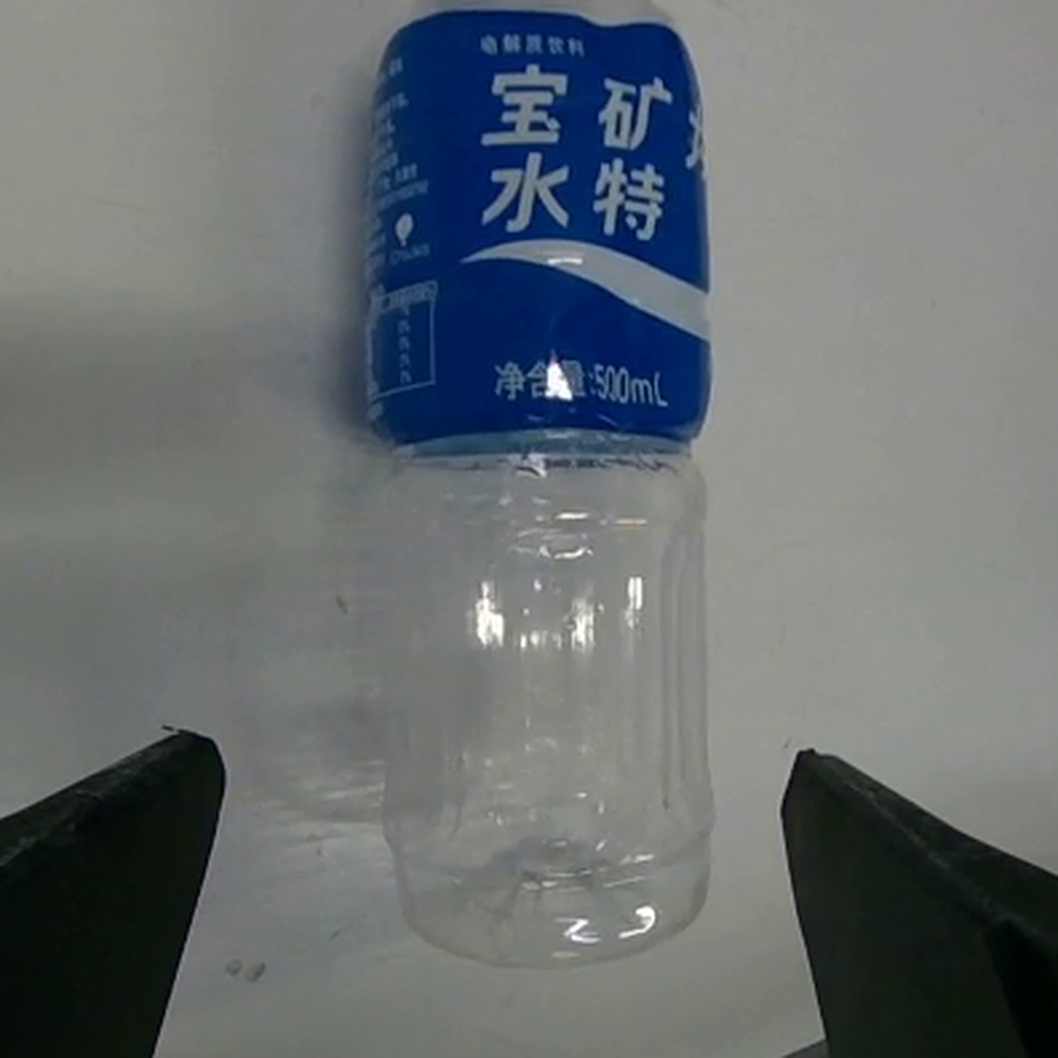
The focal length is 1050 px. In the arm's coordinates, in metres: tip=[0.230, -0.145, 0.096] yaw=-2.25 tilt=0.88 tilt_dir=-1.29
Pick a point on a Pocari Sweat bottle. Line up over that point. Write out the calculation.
Pocari Sweat bottle: at (535, 180)
Spot straight below the gripper: (283, 663)
Offset right in the picture ≈ 0.024 m
Offset up in the picture ≈ 0.087 m
Picture right, in the arm's axes = (cos(yaw), sin(yaw)) = (cos(-2.25), sin(-2.25)) = (-0.628, -0.778)
Picture up, in the arm's axes = (-sin(yaw), cos(yaw)) = (0.778, -0.628)
Move = offset right * picture right + offset up * picture up = 0.024 * (-0.628, -0.778) + 0.087 * (0.778, -0.628) = (0.053, -0.073) m
New position = tip + move = (0.230, -0.145) + (0.053, -0.073) = (0.283, -0.218) m
Length of the move = sqrt(0.053^2 + (-0.073)^2) = 0.090 m
Lined up before moving (within 0.02 m)? 0.090 >= 0.02, so no
